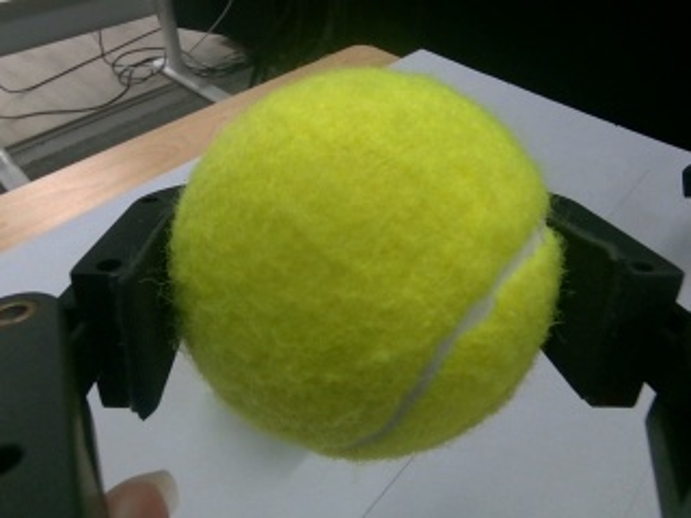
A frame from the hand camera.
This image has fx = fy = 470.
<question>Report the depth value at point (633,139).
1. 75.8 cm
2. 48.7 cm
3. 118.0 cm
4. 31.3 cm</question>
<answer>2</answer>
<question>Judging from the image, how far is point (568,186) from point (512,296)?
1. 88.3 cm
2. 426.2 cm
3. 194.0 cm
4. 40.2 cm</question>
<answer>4</answer>
<question>How much distance separates the camera from point (109,352)?
1. 31.4 cm
2. 15.5 cm
3. 7.7 cm</question>
<answer>3</answer>
<question>Tell me the distance from the camera to point (512,296).
1. 23.5 cm
2. 7.3 cm
3. 42.3 cm
4. 13.1 cm</question>
<answer>2</answer>
<question>Which is further off, point (163,121) or point (348,309)?
1. point (348,309)
2. point (163,121)</question>
<answer>2</answer>
<question>Depth of point (568,186) from the viewer?
1. 10.2 cm
2. 20.9 cm
3. 42.8 cm</question>
<answer>3</answer>
